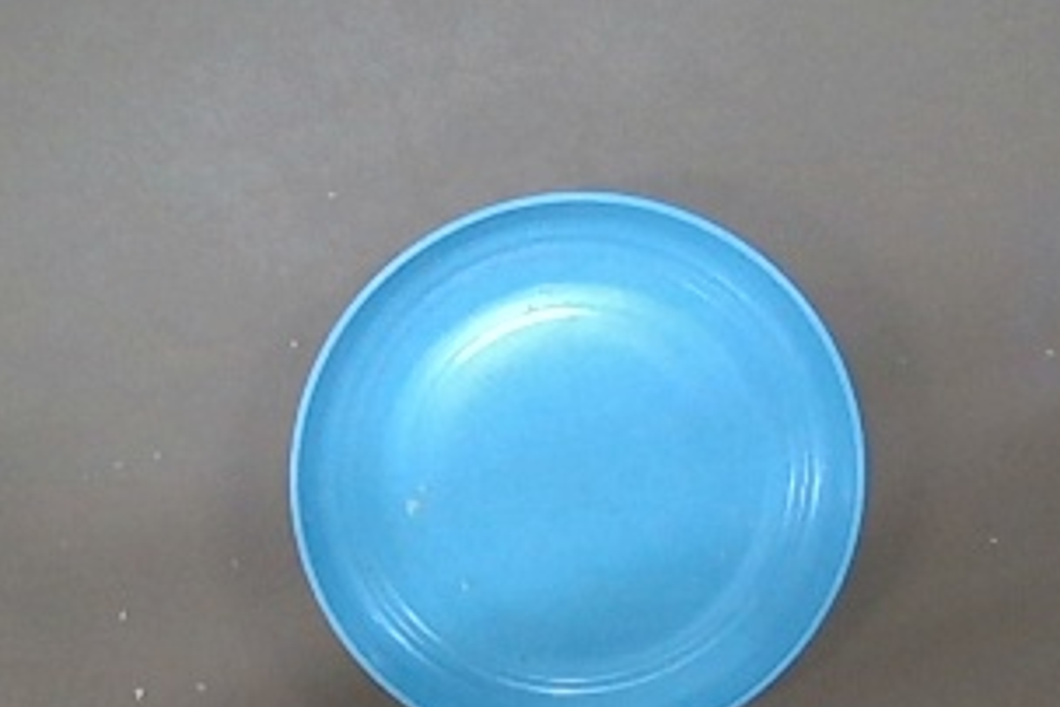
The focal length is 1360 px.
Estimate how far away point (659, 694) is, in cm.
49.3
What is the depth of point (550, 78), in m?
0.465
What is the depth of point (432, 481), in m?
0.482
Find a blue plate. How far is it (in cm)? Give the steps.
Pixel: (585, 467)
Edges: (321, 603), (835, 347)
Size in pixels = sqrt((835 - 321)^2 + (603 - 347)^2) = 574 px
Actual size ≈ 19.8 cm
Depth = focal length * actual size / size in pixels = 1360 * 19.8 / 574 = 46.9 cm
